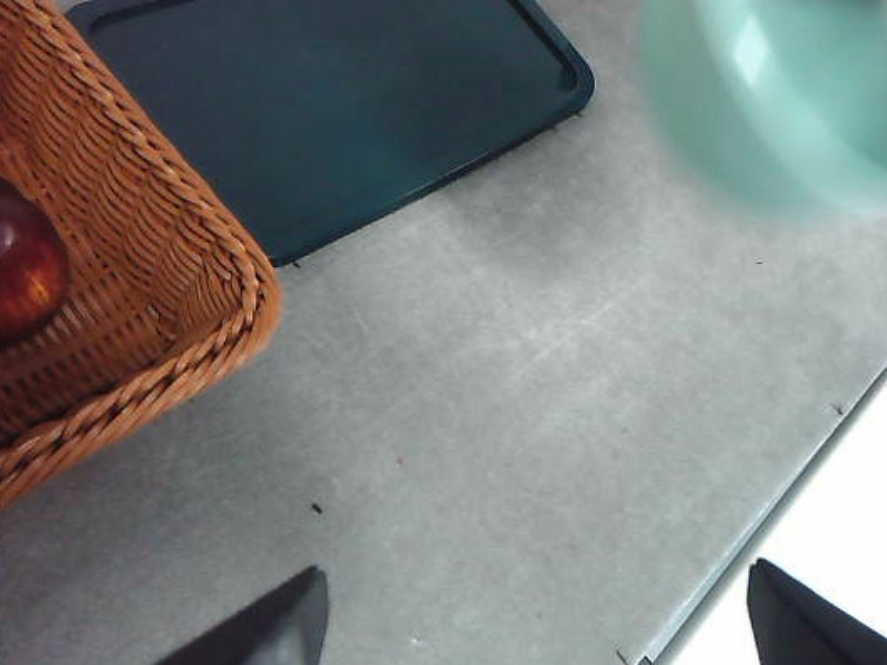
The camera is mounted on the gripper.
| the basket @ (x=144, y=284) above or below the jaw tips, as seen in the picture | above |
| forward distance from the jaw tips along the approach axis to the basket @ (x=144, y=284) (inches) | 9 |
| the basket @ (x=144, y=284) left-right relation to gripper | left |
